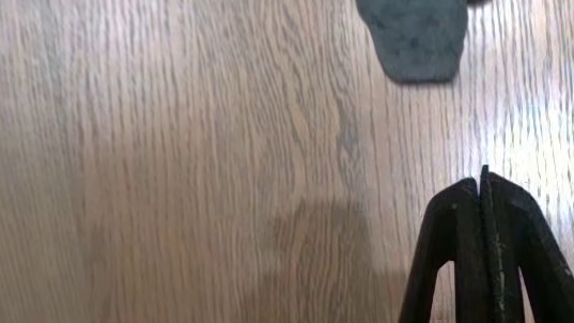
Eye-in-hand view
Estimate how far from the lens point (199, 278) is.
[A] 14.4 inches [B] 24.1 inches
B

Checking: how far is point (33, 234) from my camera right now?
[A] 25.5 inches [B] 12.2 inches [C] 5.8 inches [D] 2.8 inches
A

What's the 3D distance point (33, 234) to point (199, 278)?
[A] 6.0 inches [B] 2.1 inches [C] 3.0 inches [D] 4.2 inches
A

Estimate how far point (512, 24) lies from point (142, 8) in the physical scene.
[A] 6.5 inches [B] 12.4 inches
B

